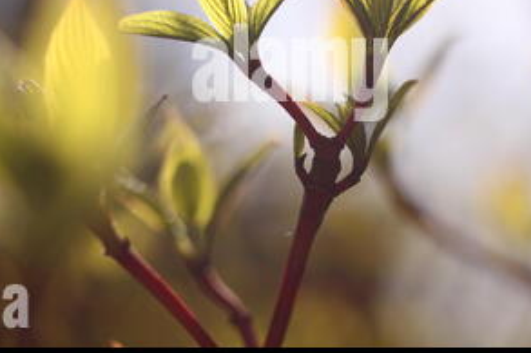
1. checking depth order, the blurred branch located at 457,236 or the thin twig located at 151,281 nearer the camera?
thin twig
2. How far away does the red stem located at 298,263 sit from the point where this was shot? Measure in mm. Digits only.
244
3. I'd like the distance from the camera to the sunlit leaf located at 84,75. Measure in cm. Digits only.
23.0
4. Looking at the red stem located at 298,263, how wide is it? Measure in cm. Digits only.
0.4
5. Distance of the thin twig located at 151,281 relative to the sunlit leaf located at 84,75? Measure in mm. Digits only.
45
